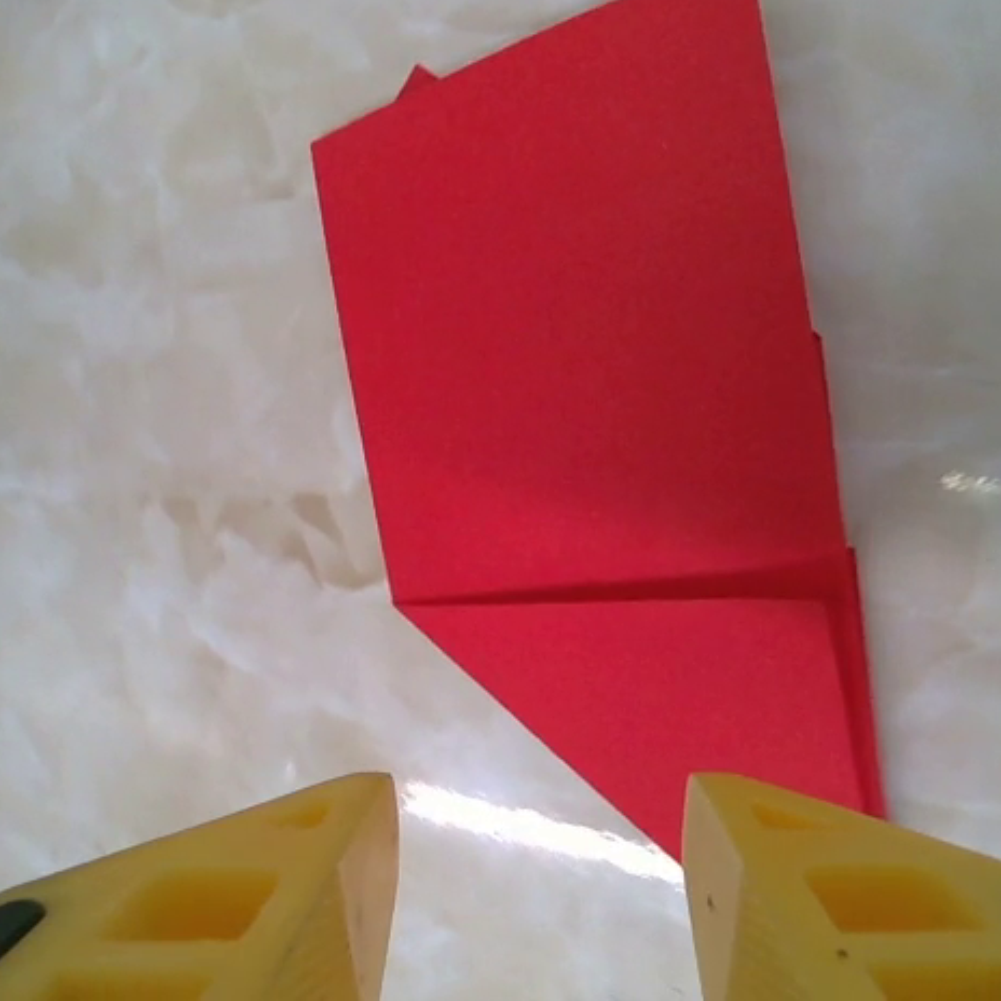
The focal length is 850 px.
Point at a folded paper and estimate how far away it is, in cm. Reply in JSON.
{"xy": [592, 419], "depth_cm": 16.1}
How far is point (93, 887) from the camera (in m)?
0.066
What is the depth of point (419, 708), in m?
0.181
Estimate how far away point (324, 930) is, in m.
0.066
